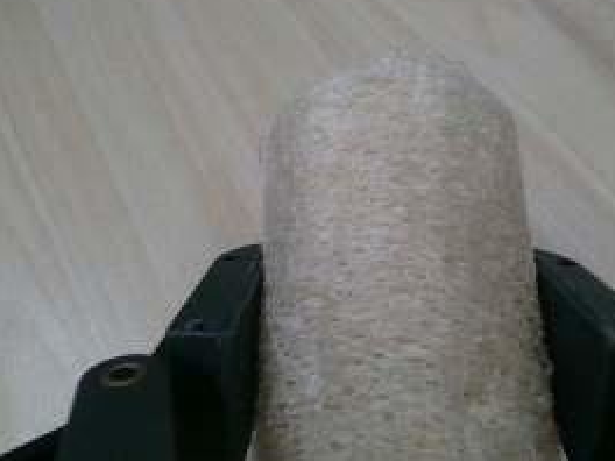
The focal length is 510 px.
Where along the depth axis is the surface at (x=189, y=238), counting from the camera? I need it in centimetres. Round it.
15
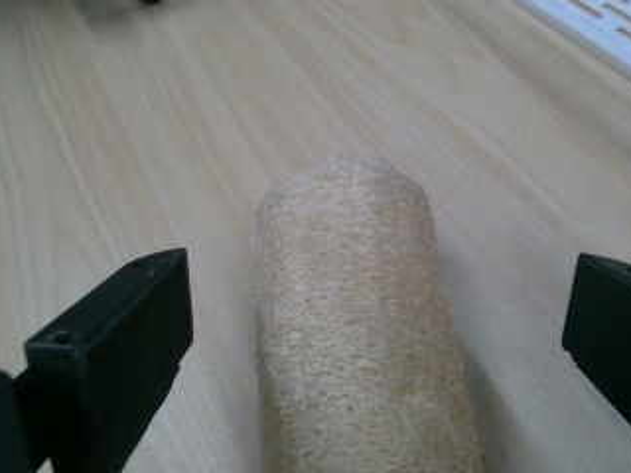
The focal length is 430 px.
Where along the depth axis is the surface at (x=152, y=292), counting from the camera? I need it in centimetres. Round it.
7
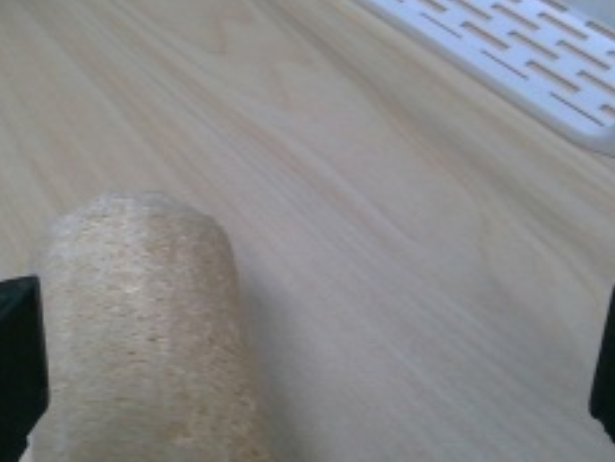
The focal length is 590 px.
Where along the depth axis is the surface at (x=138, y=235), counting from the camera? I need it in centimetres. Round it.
13
